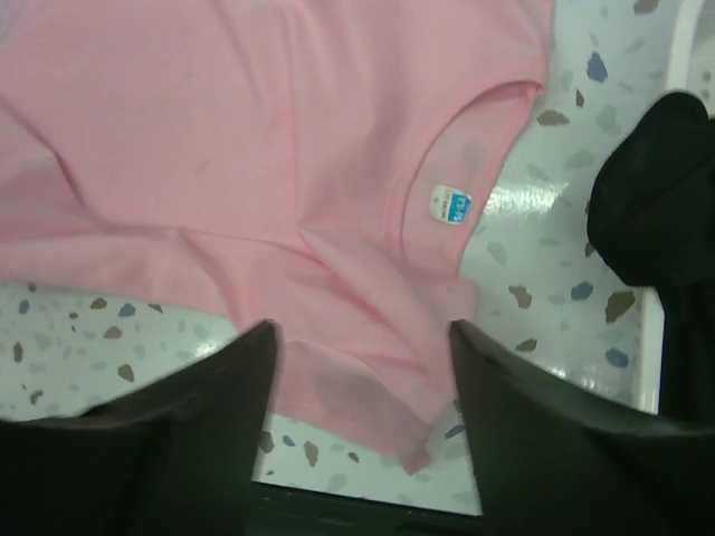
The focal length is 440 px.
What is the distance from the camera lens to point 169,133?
38.4 cm

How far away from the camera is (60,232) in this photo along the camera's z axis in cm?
41.4

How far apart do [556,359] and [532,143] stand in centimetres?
15.4

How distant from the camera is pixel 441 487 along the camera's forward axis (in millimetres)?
331

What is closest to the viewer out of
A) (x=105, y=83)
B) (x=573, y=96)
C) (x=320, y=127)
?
(x=573, y=96)

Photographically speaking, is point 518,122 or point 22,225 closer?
point 518,122

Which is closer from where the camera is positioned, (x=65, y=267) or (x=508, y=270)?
(x=508, y=270)

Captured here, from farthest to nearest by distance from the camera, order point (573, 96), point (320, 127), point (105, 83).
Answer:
point (105, 83), point (320, 127), point (573, 96)

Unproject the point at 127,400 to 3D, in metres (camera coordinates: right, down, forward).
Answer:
(-0.044, 0.023, 0.081)

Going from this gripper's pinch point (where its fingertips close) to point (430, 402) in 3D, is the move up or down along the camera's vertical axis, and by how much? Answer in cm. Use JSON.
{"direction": "down", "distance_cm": 7.9}

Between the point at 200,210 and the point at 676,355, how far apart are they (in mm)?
360

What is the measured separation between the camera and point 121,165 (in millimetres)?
396

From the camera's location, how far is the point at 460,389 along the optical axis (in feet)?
0.444

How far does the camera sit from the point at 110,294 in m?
0.402

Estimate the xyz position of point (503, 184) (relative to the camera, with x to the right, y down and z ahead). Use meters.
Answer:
(0.099, -0.065, 0.317)

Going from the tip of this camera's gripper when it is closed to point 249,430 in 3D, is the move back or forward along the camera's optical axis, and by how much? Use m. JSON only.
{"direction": "back", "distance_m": 0.034}

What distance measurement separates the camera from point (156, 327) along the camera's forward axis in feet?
1.280

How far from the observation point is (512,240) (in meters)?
0.316

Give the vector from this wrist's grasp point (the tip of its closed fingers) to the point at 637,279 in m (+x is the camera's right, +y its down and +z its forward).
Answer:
(0.134, -0.016, 0.063)

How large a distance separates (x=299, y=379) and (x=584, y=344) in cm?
21.6

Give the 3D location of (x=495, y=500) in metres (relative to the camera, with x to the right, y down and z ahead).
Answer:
(0.029, 0.052, 0.100)

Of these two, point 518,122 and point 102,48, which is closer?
point 518,122

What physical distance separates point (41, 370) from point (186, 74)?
0.314 m

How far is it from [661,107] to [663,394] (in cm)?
16.6

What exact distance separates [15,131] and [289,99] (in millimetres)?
290

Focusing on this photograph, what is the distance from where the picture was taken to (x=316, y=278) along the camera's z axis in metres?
0.353

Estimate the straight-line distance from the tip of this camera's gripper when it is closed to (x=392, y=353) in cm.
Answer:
19.5
